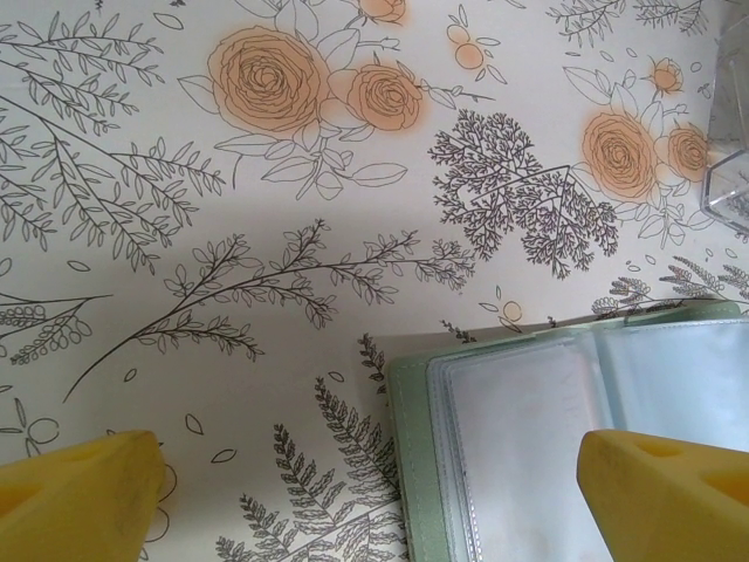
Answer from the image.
<question>teleop check: sideways distance from claw to the stand at <732, 187> (cm)? No need to be exact. Digits only. Count right as positive.</question>
<answer>16</answer>
<question>Determine if the end effector, advanced 33 cm along its pointing direction, would still be short of the stand at <732, 187>. Answer yes or no.</question>
<answer>no</answer>
